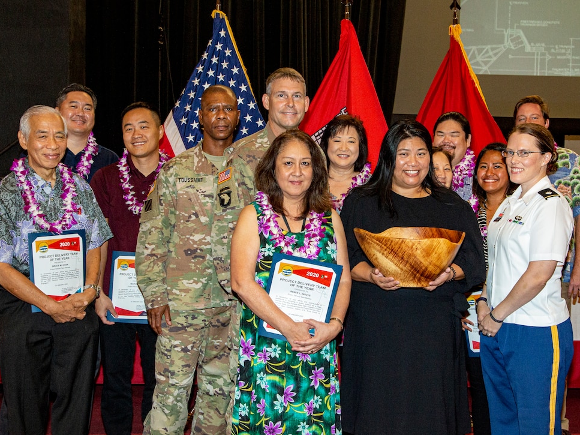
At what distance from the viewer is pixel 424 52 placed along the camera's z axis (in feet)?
21.2

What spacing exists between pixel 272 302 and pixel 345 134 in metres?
1.05

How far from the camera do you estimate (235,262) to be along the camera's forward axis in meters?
2.19

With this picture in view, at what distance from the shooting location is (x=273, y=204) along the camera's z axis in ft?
7.41

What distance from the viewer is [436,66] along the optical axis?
647cm

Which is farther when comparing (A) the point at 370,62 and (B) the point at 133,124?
(A) the point at 370,62

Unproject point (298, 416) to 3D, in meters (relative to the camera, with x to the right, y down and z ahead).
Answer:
(0.04, 0.80, 2.16)

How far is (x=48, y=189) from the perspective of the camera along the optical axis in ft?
8.18

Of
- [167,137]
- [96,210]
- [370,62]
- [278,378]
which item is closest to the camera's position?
[278,378]

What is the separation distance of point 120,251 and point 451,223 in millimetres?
1759

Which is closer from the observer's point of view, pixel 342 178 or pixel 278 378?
pixel 278 378

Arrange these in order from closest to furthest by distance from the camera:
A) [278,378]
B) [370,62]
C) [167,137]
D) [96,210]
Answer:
[278,378]
[96,210]
[167,137]
[370,62]

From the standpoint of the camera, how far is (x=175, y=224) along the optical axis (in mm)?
2748

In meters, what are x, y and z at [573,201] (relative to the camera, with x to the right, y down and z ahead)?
(1.67, -0.10, 3.13)

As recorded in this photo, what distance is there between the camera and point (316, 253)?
7.23 feet

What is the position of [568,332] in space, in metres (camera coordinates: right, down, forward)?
(1.17, 0.48, 2.24)

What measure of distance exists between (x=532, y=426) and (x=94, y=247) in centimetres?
214

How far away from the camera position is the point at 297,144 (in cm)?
226

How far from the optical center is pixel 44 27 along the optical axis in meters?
4.34

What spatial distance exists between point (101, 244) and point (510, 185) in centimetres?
217

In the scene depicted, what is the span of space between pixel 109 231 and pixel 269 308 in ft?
3.51

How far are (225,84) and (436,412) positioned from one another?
326cm
